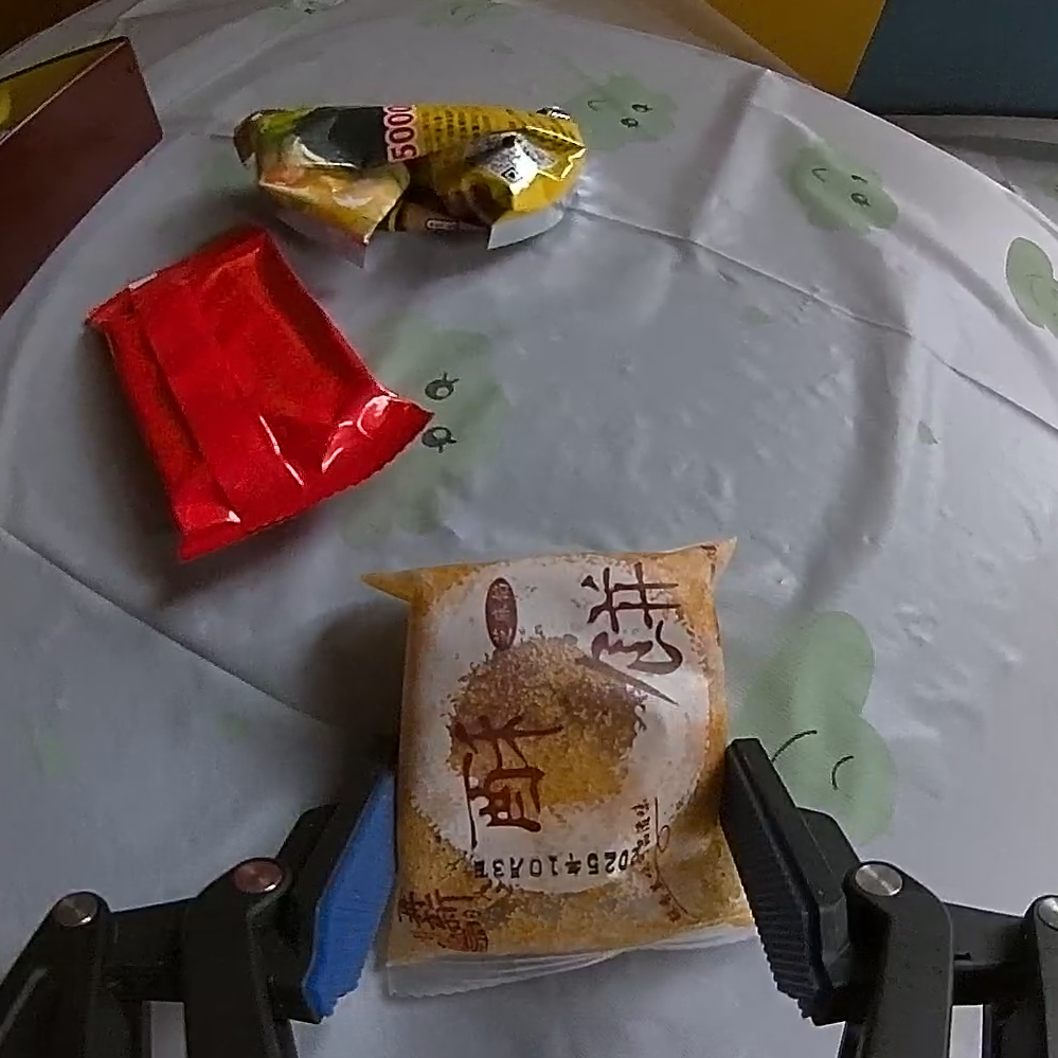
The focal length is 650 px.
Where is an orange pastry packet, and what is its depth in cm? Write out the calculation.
Position in the image: (559, 748)
Opposite edges: (399, 777), (721, 760)
Span in the image = sqrt((721 - 399)^2 + (777 - 760)^2) = 322 px
Physical span: about 5.4 cm
Distance = focal length * physical span / span in the image = 650 * 5.4 / 322 = 10.9 cm
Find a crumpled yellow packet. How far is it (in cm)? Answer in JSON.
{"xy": [413, 166], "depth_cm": 16.7}
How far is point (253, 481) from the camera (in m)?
0.12
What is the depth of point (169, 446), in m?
0.12
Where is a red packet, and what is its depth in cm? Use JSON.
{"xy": [244, 390], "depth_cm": 13.2}
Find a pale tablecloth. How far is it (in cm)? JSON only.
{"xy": [889, 430], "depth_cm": 16.3}
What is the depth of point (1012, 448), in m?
0.17
